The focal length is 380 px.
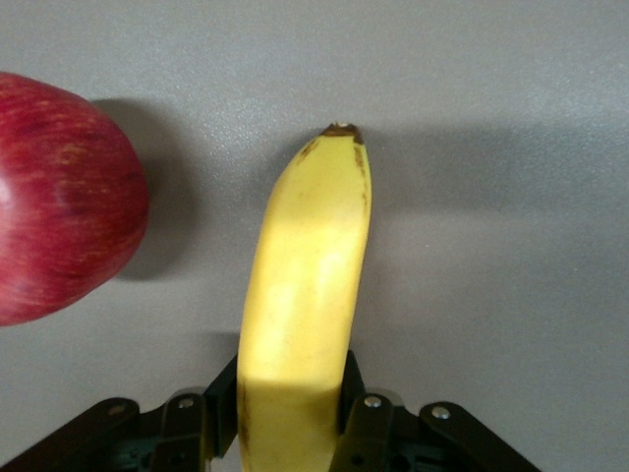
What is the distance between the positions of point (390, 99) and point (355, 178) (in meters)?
0.043

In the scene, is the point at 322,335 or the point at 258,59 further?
the point at 258,59

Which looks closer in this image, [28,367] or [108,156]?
[108,156]

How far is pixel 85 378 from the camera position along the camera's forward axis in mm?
175

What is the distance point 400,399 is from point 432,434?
0.050m

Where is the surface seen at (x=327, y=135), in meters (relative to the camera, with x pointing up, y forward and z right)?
(0.034, 0.123, 0.003)

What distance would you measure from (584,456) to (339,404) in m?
0.123

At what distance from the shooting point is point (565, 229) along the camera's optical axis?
0.145 metres

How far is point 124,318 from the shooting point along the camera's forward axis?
0.166 meters

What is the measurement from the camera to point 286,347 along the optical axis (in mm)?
114

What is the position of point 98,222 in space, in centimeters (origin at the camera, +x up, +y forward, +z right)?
(0.5, 10.5, -6.1)

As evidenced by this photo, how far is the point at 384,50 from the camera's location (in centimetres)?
13.5

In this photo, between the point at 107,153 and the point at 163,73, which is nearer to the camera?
the point at 107,153

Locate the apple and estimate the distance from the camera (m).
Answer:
[59, 197], 0.095 m

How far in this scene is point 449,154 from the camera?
142mm

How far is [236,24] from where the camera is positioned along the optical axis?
0.448 ft

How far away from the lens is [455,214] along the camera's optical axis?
0.481 ft

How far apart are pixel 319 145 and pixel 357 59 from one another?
0.134 feet
